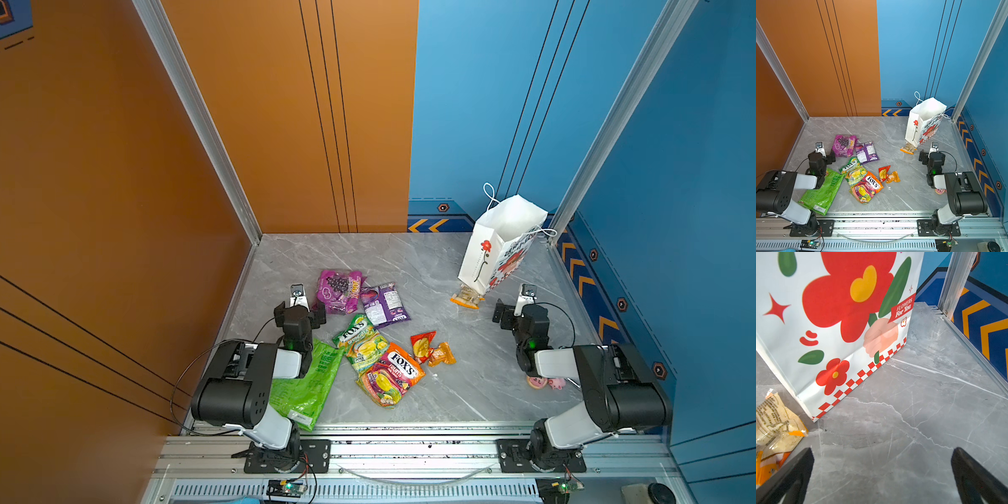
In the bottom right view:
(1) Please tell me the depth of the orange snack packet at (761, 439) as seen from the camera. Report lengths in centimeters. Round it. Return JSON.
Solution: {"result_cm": 14}
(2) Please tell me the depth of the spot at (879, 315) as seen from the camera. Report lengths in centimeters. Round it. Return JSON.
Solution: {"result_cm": 17}
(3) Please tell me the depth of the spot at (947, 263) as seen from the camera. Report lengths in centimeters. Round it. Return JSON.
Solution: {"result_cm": 38}
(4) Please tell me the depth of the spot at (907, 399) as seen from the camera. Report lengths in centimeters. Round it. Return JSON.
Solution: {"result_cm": 21}
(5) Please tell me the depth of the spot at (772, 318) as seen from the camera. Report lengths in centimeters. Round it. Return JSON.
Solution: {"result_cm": 9}
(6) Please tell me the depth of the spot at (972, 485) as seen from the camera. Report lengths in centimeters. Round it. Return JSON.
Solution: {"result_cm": 8}
